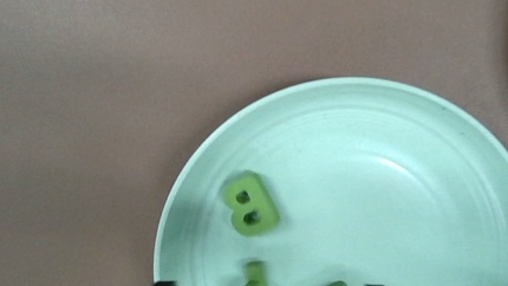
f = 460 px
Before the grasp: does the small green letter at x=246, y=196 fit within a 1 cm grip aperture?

Nope

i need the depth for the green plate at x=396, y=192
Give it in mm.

248 mm

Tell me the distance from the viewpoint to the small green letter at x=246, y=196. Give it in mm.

244 mm

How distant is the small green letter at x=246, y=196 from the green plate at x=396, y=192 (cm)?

8.1 cm

